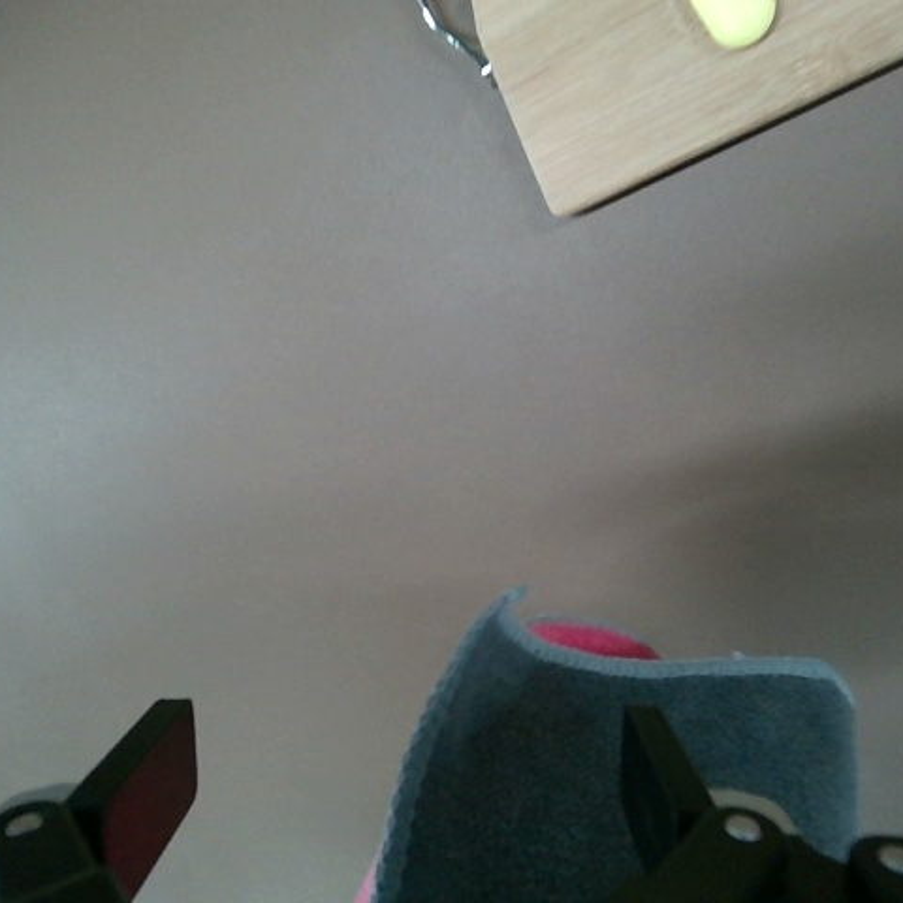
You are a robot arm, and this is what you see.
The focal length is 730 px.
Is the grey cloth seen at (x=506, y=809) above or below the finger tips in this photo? below
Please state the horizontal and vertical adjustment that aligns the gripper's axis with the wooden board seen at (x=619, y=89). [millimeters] 71 right, 185 up
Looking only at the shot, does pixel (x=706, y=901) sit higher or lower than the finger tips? lower
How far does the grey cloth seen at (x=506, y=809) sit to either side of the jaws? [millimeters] 21 right
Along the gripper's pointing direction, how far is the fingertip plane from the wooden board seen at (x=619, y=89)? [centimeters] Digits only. 13.3
